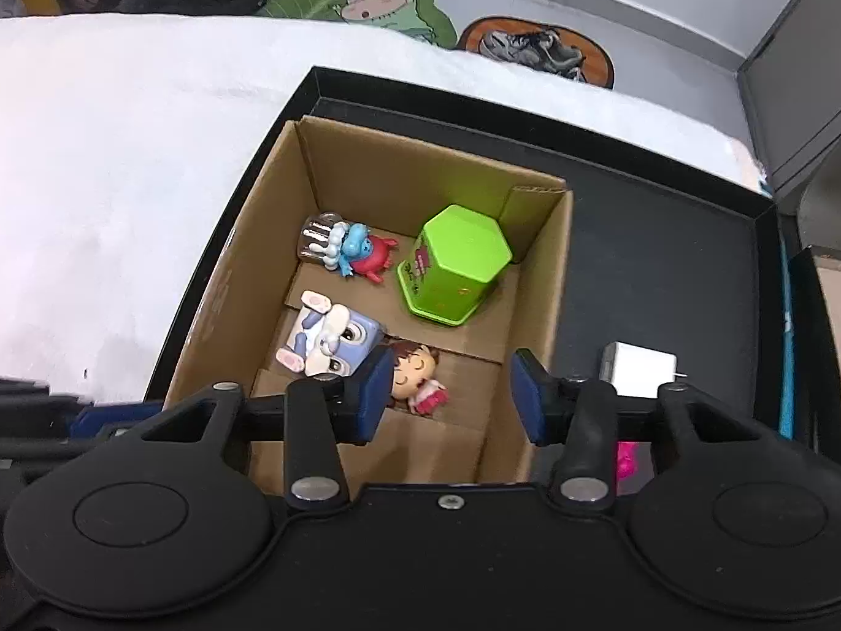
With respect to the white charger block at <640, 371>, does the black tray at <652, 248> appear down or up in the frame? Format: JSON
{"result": "up"}
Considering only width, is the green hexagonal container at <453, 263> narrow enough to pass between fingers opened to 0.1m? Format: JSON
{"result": true}
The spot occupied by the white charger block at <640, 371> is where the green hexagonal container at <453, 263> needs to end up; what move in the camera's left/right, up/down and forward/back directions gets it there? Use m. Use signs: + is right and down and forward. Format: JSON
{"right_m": 0.123, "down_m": 0.072, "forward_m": 0.034}
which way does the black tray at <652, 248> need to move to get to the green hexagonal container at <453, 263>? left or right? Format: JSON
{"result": "left"}
